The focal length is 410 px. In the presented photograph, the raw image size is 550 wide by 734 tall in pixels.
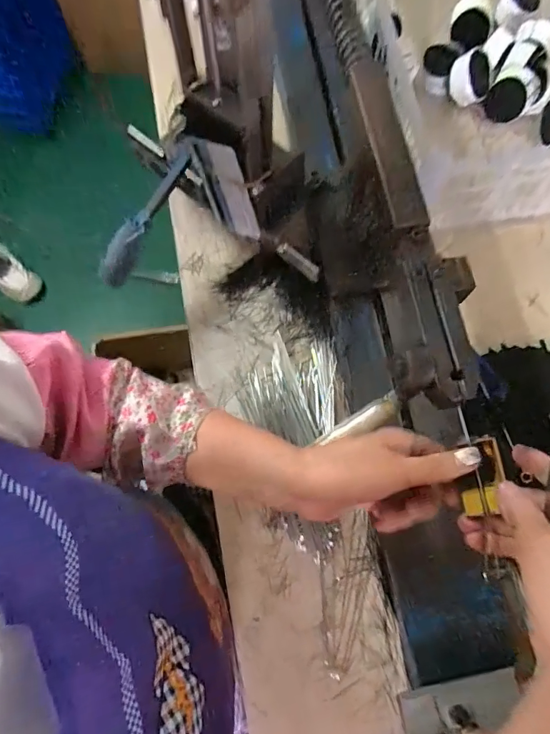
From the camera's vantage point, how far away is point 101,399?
0.309m

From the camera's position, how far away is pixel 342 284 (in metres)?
0.479

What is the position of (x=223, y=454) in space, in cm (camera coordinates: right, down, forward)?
(-3.7, 6.5, 29.3)

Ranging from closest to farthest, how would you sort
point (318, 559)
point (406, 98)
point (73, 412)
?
point (73, 412), point (318, 559), point (406, 98)

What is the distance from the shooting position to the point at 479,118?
57.6 centimetres

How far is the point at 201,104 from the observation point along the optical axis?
1.160ft

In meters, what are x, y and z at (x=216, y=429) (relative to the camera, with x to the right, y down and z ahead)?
(-0.044, 0.049, 0.309)

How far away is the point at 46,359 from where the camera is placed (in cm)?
28.7

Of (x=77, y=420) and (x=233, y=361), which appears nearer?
(x=77, y=420)

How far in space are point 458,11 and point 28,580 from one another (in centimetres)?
75.6

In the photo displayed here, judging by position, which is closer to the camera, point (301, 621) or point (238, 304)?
point (301, 621)

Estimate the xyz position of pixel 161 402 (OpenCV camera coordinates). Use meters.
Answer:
(-0.084, 0.030, 0.311)

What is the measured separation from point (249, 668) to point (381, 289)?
409 mm

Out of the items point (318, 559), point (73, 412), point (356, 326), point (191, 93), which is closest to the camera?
point (73, 412)

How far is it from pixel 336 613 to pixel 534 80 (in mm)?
647

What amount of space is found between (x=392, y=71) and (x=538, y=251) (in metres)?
0.288

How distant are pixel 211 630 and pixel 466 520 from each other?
19.8 cm

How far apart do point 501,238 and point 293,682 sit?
0.543 metres

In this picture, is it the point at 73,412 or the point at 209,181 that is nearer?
the point at 73,412

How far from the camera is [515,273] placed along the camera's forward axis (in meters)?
0.502

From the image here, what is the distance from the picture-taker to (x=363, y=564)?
0.395 metres

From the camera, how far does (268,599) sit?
38.4cm

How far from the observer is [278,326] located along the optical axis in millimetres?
491
